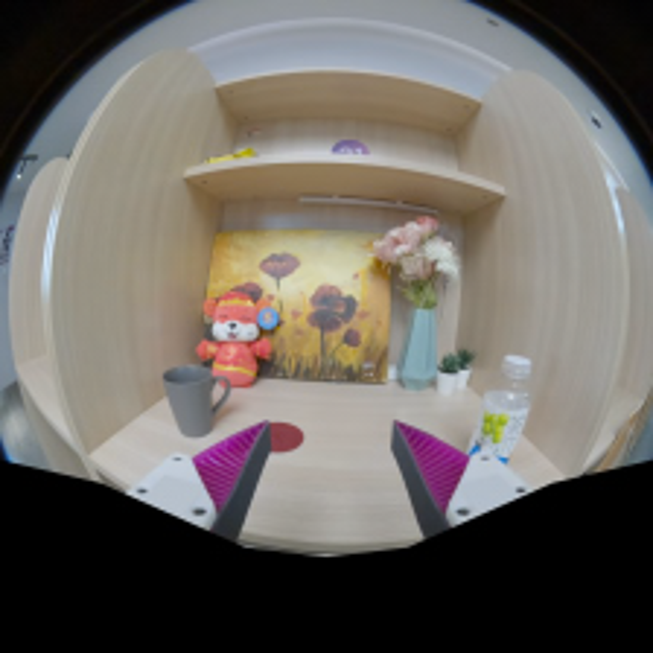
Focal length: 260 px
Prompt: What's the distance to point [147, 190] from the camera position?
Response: 33.6 cm

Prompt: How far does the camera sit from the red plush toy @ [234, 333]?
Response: 54.3 cm

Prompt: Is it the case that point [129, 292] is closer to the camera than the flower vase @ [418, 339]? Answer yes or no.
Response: yes

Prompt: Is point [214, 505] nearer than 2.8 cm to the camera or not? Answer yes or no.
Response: no

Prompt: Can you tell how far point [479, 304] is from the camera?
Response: 58.7 cm

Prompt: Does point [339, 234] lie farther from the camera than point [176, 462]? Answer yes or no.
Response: yes

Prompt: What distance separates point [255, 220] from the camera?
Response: 69.3 cm

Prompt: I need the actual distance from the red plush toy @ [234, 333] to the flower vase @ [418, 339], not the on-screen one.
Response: 42.2 cm

